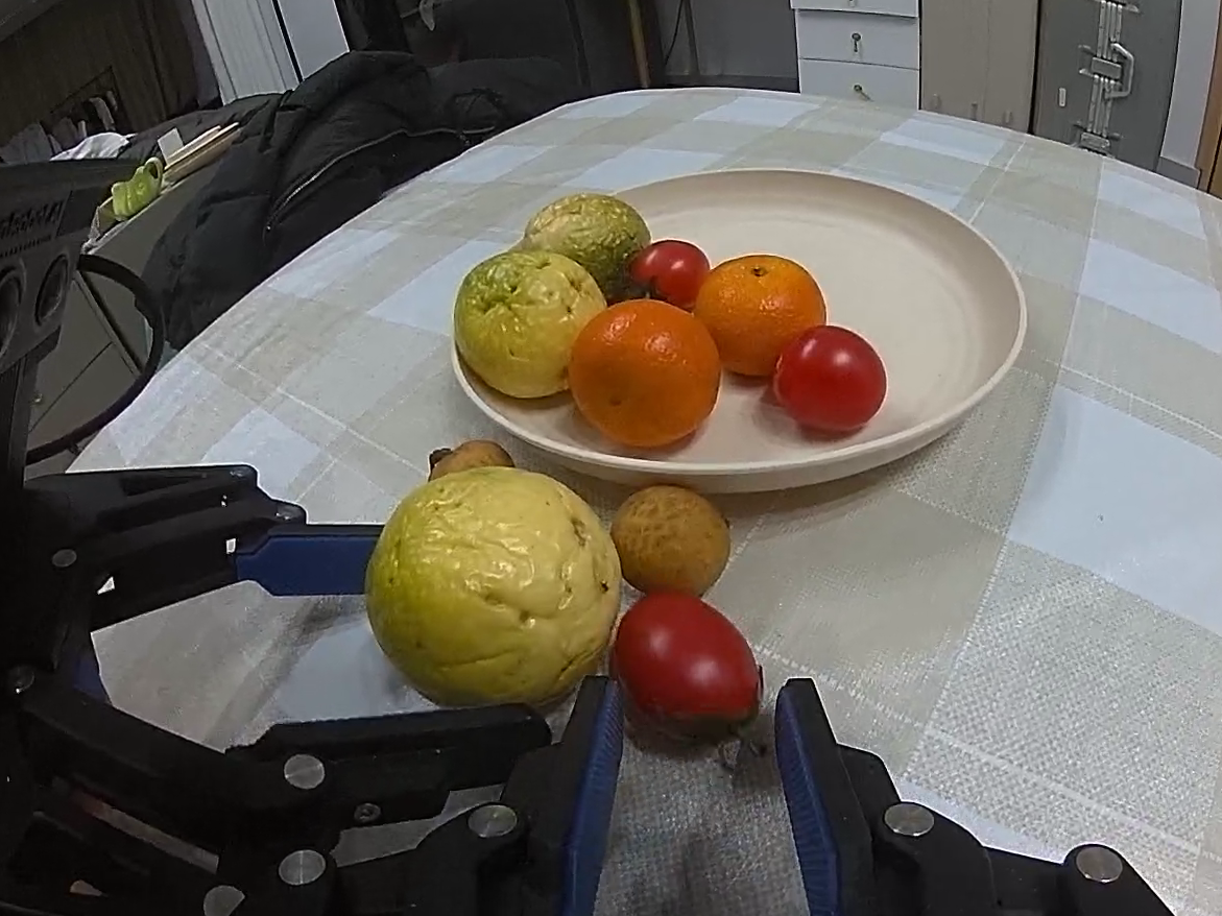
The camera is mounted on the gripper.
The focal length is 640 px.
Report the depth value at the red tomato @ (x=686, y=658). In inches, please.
about 4.6 inches
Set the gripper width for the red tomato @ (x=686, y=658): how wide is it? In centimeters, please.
about 3.0 centimeters
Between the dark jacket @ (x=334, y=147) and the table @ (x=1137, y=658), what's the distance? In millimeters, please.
about 895 millimeters
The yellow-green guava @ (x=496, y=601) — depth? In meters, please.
about 0.110 meters
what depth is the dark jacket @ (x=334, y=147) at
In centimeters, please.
about 59.2 centimeters
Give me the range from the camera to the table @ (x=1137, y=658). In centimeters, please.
about 13.3 centimeters
